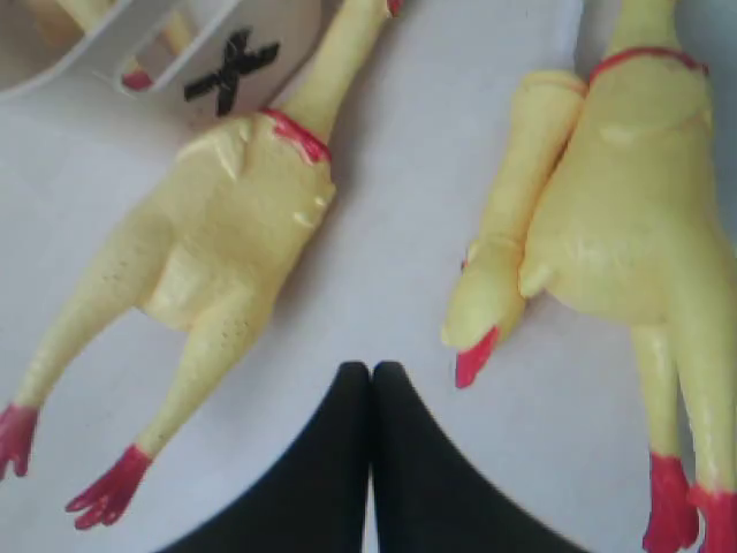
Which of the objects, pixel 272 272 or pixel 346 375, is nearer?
pixel 346 375

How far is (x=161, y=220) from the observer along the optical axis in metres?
0.275

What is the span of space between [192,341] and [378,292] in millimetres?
105

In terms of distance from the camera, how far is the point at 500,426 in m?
0.302

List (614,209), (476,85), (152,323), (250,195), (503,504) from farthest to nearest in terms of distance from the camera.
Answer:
(152,323) > (476,85) > (250,195) > (614,209) > (503,504)

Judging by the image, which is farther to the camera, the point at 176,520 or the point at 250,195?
the point at 176,520

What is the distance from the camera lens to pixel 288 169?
0.300 metres

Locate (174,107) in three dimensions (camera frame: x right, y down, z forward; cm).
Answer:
(-9.8, -7.3, 29.0)

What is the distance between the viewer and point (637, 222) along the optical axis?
218 millimetres

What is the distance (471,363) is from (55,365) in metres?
0.188

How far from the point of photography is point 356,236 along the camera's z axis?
33.4 cm

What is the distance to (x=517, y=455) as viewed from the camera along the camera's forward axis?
29.8cm

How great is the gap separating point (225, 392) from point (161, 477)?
64 mm

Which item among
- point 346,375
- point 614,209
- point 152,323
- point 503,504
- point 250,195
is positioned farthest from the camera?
point 152,323

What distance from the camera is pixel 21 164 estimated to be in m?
0.402

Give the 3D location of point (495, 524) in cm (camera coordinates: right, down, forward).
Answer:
(1.4, 3.1, 6.4)

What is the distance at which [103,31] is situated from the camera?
0.222 m

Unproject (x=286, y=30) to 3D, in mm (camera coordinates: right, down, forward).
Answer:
(-45, -122, 317)

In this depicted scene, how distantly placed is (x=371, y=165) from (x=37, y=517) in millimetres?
301

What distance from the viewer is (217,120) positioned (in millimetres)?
324

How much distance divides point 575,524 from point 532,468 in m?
0.032

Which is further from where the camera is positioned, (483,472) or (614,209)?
(483,472)

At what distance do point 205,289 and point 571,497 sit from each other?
0.693 ft
